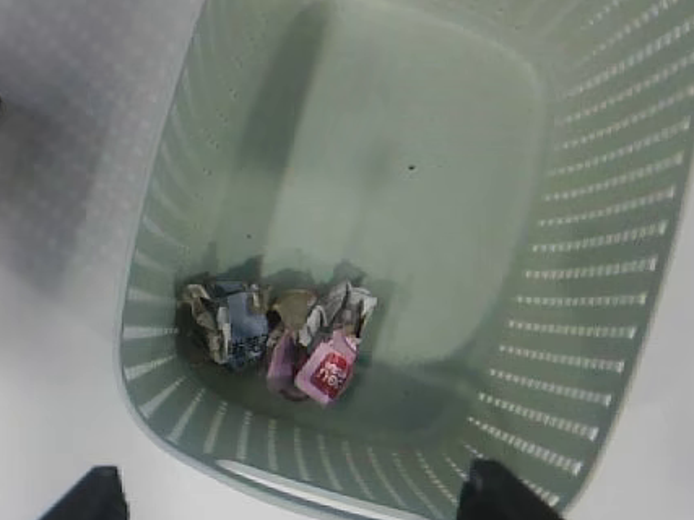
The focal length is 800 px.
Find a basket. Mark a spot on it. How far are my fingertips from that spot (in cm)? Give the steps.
Where the fingertips would meet: at (289, 485), depth ≈ 12.1 cm
Basket: at (459, 134), depth ≈ 32.9 cm
Ahead = object depth - fingertip depth = 32.9 - 12.1 = 20.8 cm
Right of the fingertips ≈ 6.8 cm
Down from the fingertips ≈ -10.1 cm
Total distance = √(ahead² + right² + down²) = √(20.8² + 6.8² + (-10.1)²) = 24.1 cm
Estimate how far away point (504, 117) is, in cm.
33.1
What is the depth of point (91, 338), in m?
0.315
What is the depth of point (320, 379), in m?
0.290
